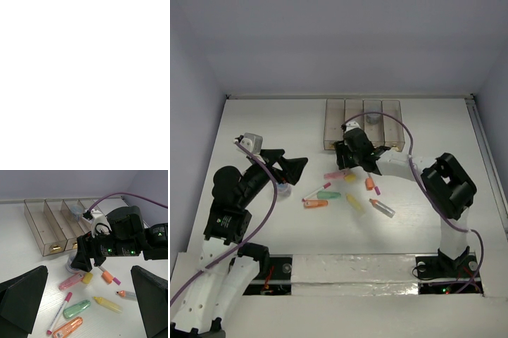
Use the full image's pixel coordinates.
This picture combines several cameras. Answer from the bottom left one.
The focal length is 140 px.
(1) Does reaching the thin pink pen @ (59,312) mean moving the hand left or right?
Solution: Left, that's it.
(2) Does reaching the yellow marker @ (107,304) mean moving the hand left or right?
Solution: Right, that's it.
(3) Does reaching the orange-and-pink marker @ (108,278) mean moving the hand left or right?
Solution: Right, that's it.
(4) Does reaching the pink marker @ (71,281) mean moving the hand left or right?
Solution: Left, that's it.
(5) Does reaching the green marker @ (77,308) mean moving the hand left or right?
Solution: Left, that's it.
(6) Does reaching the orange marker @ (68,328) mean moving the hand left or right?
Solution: Left, that's it.
